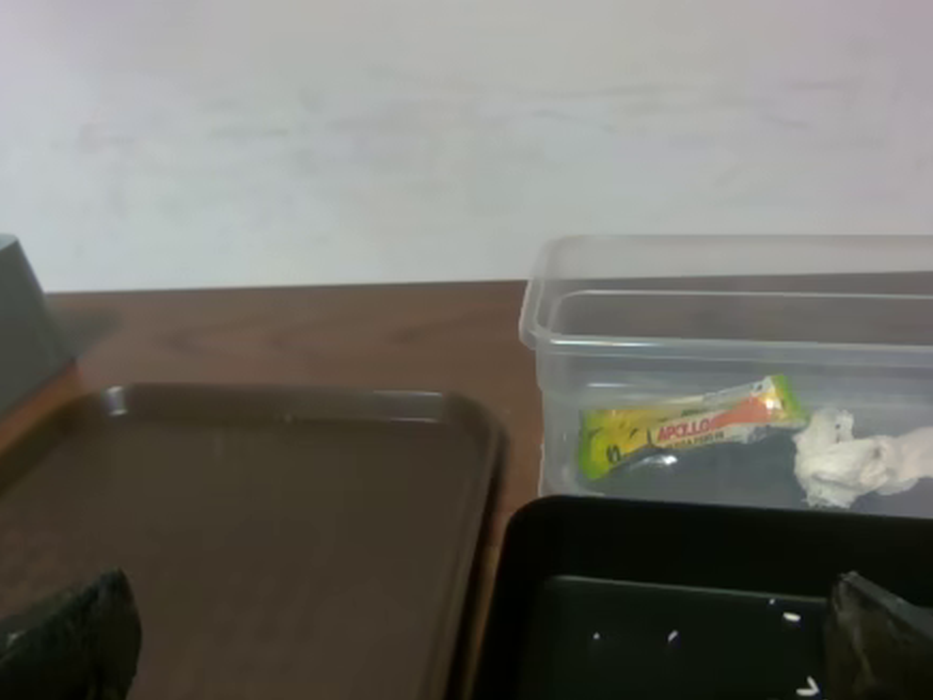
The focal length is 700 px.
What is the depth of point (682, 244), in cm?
38.0
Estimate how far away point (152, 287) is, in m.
0.658
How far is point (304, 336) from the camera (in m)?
0.553
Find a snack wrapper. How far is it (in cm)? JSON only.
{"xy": [735, 415], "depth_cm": 34.9}
